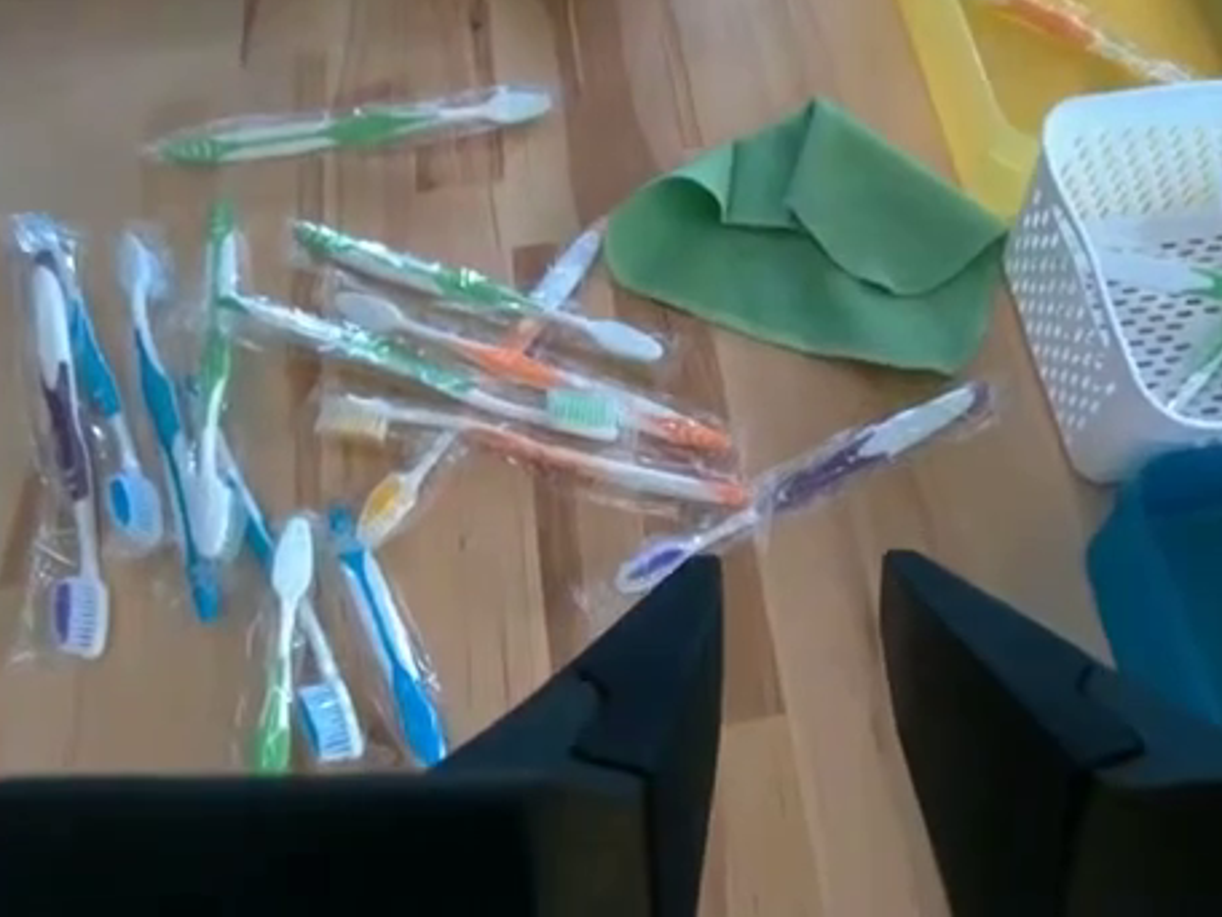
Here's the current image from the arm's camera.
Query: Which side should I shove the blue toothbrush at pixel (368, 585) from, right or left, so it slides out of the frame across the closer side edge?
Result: right
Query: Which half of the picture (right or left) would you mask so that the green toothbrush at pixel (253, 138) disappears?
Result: left
